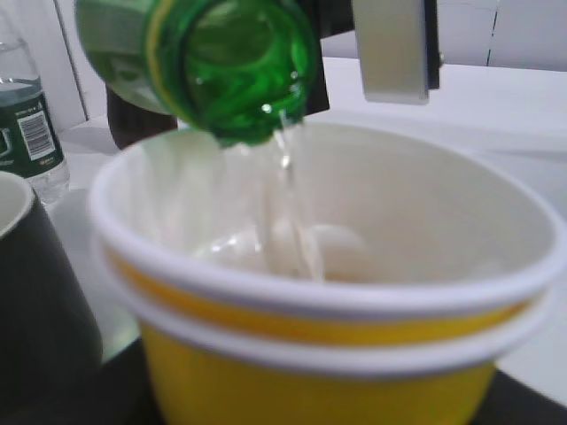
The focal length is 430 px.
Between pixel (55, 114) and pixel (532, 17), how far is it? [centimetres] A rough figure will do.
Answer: 62 cm
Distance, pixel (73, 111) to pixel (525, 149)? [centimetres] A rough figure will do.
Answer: 46 cm
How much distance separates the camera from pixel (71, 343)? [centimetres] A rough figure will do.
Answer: 16 cm
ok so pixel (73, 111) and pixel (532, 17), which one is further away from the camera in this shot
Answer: Pixel (532, 17)
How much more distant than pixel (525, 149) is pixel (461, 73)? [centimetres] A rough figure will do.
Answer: 21 cm
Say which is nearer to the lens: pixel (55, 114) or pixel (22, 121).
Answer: Pixel (22, 121)
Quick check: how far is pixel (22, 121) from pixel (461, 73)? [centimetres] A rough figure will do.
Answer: 52 cm
